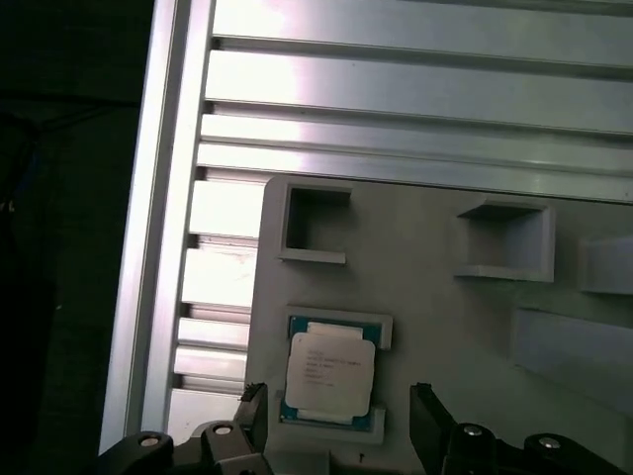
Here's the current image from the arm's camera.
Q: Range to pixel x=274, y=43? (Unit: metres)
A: 0.23
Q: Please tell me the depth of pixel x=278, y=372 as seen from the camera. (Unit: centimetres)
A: 21
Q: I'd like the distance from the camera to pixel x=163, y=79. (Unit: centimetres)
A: 23
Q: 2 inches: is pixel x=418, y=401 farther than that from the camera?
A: yes
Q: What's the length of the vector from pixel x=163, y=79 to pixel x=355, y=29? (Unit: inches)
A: 5
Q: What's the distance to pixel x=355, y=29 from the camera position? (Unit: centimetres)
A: 23
